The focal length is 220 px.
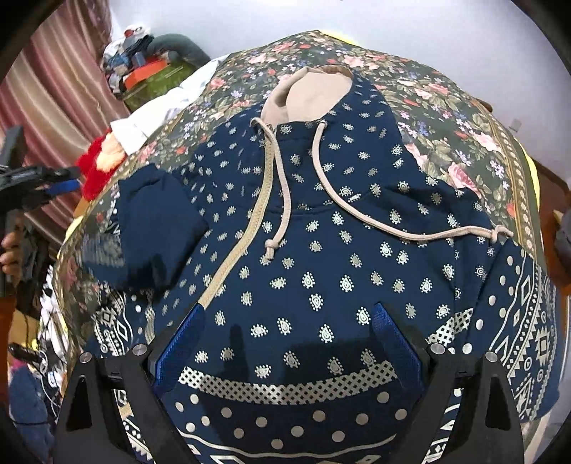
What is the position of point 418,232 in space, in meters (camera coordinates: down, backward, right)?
(-0.007, -0.155, 0.106)

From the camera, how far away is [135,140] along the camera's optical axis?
43.9cm

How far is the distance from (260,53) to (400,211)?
627 mm

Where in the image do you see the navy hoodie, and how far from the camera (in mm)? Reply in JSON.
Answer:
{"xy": [339, 250], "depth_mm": 168}

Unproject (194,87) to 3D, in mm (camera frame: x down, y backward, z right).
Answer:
(-466, -503, -285)

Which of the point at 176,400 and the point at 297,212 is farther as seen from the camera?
the point at 297,212

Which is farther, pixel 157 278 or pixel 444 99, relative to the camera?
pixel 444 99

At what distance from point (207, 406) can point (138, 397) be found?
11.0cm

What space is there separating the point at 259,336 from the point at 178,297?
102 millimetres

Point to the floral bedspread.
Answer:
(464, 118)

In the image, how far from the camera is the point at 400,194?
0.160 metres

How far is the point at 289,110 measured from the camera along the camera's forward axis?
229mm

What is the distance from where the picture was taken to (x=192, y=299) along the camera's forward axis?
0.183 m

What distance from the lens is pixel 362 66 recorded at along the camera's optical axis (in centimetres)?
37.7

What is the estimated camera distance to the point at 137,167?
13.36 inches

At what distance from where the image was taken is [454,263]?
0.133m

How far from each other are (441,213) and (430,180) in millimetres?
29

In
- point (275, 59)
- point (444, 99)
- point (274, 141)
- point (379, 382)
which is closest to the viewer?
point (379, 382)

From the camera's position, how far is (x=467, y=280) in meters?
0.122
